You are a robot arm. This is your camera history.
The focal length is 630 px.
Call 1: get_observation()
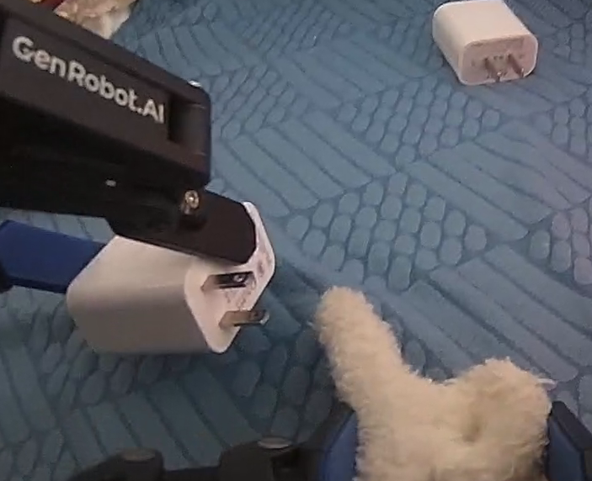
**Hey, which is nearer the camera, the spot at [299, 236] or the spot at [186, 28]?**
spot at [299, 236]

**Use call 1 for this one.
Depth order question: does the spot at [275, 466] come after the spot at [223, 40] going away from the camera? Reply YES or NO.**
NO.

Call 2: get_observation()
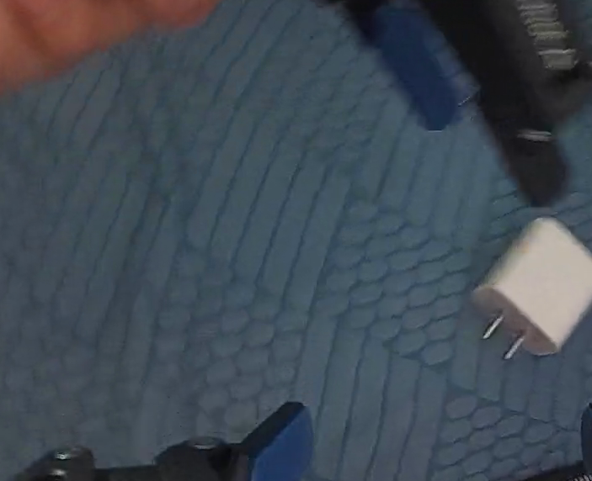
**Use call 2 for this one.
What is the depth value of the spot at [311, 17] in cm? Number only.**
29.7

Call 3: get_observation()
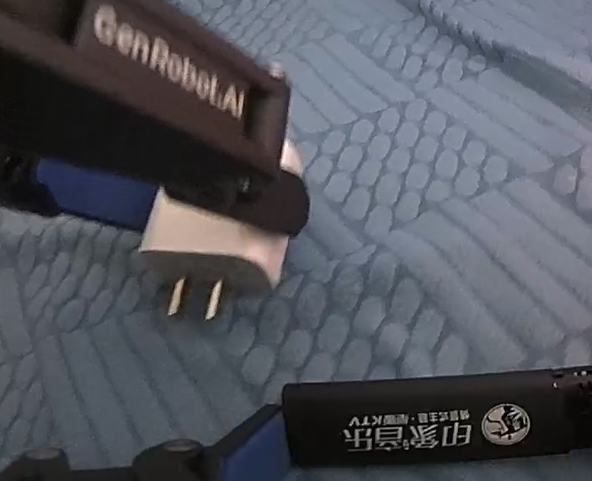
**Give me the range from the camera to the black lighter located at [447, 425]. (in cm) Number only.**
11.9

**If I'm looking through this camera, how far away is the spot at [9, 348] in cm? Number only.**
19.2

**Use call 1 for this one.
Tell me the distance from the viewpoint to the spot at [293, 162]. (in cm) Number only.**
30.9

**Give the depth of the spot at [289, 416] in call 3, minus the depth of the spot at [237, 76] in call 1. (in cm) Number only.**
-24.6

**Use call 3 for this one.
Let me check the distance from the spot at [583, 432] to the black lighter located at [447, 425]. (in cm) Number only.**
2.9

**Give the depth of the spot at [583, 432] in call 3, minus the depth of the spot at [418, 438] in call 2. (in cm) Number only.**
-13.6

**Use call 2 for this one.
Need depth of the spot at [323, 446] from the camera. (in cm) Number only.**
24.6

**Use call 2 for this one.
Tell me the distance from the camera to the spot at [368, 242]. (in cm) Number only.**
27.2

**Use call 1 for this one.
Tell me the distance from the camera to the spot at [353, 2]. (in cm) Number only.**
34.7

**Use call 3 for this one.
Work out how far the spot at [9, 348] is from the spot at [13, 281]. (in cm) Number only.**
2.8

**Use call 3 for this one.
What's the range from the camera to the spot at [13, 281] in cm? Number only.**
21.0

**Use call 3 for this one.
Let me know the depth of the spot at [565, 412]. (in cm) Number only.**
11.4

